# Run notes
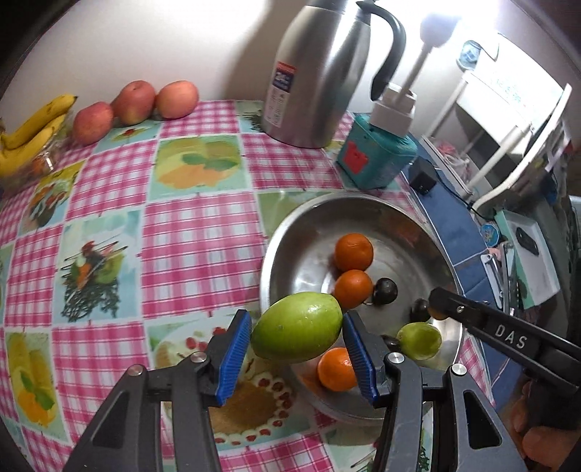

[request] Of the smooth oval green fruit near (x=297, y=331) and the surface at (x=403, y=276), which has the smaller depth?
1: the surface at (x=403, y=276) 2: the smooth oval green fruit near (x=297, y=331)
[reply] 2
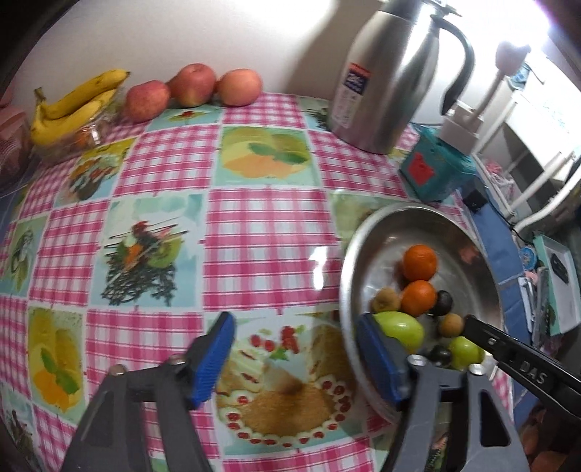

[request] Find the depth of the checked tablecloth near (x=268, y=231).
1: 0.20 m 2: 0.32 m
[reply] 1
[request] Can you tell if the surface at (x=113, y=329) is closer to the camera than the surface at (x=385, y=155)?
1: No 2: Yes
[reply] 2
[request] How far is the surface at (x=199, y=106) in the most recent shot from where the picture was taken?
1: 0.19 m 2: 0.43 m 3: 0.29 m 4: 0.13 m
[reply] 3
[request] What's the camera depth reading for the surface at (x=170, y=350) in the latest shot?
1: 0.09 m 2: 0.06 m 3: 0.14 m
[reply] 3
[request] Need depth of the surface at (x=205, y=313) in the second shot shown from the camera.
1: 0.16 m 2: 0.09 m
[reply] 1
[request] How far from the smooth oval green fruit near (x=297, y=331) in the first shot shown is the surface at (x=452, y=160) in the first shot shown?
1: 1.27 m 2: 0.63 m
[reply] 2
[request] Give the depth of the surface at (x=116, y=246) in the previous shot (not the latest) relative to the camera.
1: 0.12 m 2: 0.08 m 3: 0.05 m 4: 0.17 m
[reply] 4
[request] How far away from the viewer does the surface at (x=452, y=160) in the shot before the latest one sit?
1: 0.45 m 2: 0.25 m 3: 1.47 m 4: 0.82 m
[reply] 1
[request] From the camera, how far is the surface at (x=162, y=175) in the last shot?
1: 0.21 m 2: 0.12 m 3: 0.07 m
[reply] 1
